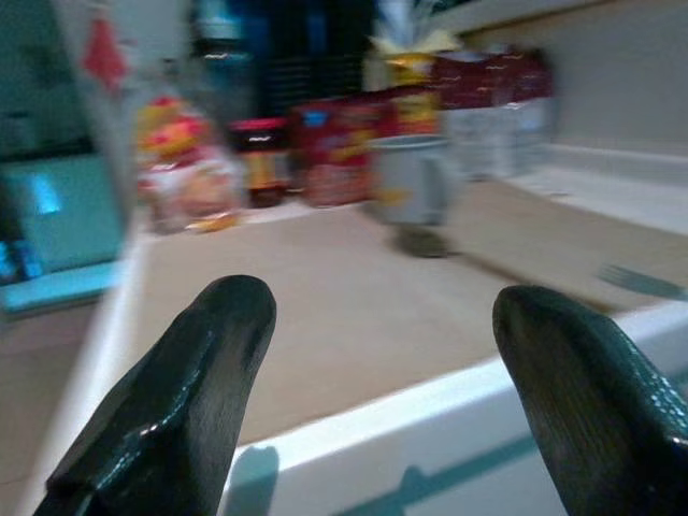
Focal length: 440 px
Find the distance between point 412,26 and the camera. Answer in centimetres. 76.1 centimetres.
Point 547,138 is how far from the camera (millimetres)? 606 millimetres.
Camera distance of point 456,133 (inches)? 21.6 inches.
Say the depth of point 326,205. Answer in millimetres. 527 millimetres.
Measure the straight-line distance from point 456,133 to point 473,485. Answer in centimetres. 42.7 centimetres.
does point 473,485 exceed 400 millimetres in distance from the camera No.
